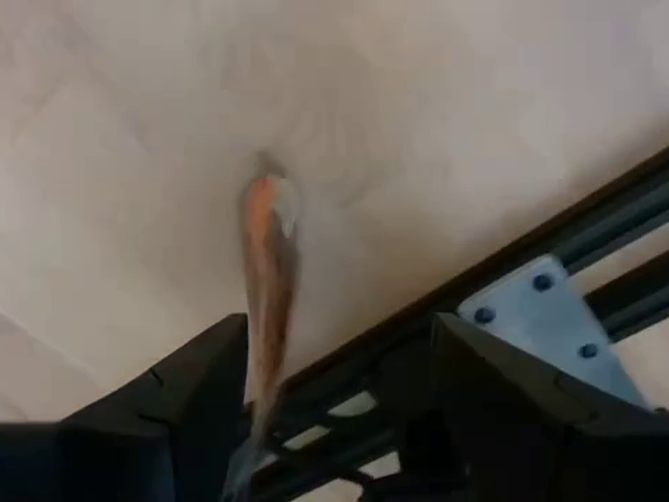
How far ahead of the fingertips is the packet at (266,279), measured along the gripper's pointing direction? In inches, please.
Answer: 4.4 inches.
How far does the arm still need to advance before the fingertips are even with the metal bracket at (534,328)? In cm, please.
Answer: 9.6 centimeters.
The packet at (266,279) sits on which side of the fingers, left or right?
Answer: Left.
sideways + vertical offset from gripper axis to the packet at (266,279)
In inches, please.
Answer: Left by 1.0 inches, then down by 1.4 inches.
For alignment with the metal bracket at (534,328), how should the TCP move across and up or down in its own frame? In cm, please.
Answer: Right by 10.5 centimeters, then down by 5.5 centimeters.
